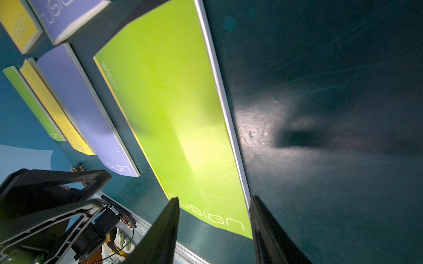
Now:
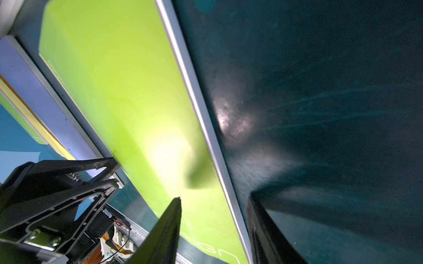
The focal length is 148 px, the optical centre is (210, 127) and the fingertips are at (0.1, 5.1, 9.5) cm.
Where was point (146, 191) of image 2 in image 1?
[166, 171]
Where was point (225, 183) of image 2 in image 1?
[235, 150]
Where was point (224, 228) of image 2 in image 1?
[232, 193]
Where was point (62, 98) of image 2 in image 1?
[98, 94]
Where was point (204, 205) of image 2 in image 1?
[217, 174]
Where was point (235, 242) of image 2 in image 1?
[241, 207]
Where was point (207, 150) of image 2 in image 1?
[224, 124]
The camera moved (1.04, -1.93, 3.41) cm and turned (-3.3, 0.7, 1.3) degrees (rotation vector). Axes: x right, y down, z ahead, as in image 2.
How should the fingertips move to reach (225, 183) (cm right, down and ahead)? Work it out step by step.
Same point in image 1: (235, 150)
Lens distortion: small
Without the rotation = (235, 150) rotated by (3.3, -0.7, -1.3) degrees = (233, 141)
Parallax in y = 141 − 183 = -42 px
Pixels from centre = 141 − 127 = 14 px
Depth = (focal length × move down − pixels from centre × move ahead) ÷ parallax = (148 × (-1.93) − 14 × 3.41) ÷ (-42) = (-285.64 − 47.74) ÷ (-42) = -333.38 ÷ (-42) = 7.9 cm
Right of the camera ≈ 0.8 cm
Down from the camera ≈ 2.8 cm
From the fingertips = (right, down, depth) − fingertips = (0.8, 2.8, 7.9) − (0.1, 5.1, 9.5) = (0.7, -2.3, -1.6) cm
Between the fingers? no
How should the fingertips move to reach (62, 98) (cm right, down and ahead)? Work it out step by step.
Same point in image 1: (98, 94)
Lens distortion: small
Without the rotation = (98, 94) rotated by (3.3, -0.7, -1.3) degrees = (93, 87)
Parallax in x = 93 − 62 = 31 px
Pixels from centre = 93 − 210 = -117 px
Depth = (focal length × move right − pixels from centre × move ahead) ÷ parallax = (148 × 1.04 − (-117) × 3.41) ÷ 31 = (153.92 − (-398.97)) ÷ 31 = 552.89 ÷ 31 = 17.8 cm
Right of the camera ≈ -17.9 cm
Down from the camera ≈ -3.2 cm
From the fingertips = (right, down, depth) − fingertips = (-17.9, -3.2, 17.8) − (0.1, 5.1, 9.5) = (-18.0, -8.3, 8.3) cm
Between the fingers? no
